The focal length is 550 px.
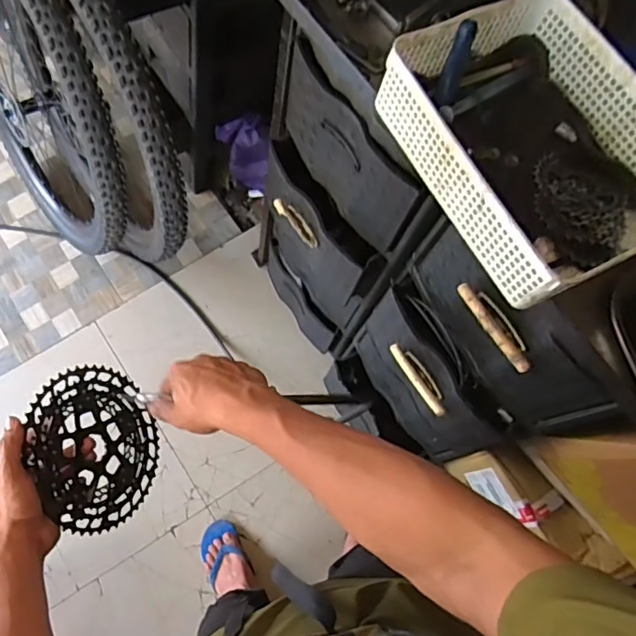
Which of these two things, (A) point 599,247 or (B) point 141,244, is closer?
(A) point 599,247

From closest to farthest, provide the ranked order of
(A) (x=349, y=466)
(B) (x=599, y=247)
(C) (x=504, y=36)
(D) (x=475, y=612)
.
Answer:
(D) (x=475, y=612), (A) (x=349, y=466), (B) (x=599, y=247), (C) (x=504, y=36)

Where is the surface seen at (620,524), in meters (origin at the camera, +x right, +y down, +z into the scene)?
(0.448, 0.322, 0.897)

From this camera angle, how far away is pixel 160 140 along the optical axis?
1.010 meters

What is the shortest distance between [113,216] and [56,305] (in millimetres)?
444

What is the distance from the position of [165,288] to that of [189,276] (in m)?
0.082

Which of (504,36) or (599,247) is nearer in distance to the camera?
(599,247)

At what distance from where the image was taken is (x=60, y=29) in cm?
94.6

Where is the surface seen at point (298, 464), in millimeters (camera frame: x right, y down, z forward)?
(-19, 124, 449)

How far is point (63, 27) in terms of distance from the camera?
0.947 m

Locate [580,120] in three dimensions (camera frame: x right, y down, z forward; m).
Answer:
(0.308, -0.235, 0.768)

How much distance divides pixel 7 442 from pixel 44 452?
0.052m

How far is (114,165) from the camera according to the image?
1.076 metres

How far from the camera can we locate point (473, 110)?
2.421ft

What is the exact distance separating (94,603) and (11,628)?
3.246ft

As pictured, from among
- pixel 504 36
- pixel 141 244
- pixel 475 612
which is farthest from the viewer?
pixel 141 244

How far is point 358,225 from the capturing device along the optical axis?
3.174ft

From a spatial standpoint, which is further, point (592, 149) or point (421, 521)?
point (592, 149)

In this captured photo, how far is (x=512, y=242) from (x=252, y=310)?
3.353ft

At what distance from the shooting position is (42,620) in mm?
420

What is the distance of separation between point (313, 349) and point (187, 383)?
988 millimetres

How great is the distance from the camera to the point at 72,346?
1.416m

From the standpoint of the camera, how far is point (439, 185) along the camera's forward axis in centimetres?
67.1
